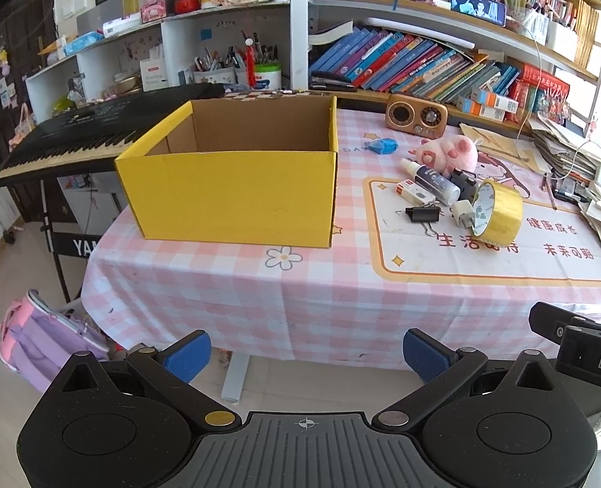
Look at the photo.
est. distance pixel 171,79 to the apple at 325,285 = Not visible
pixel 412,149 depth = 55.0 cm
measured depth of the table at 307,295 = 31.2 cm
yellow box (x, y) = 231,193
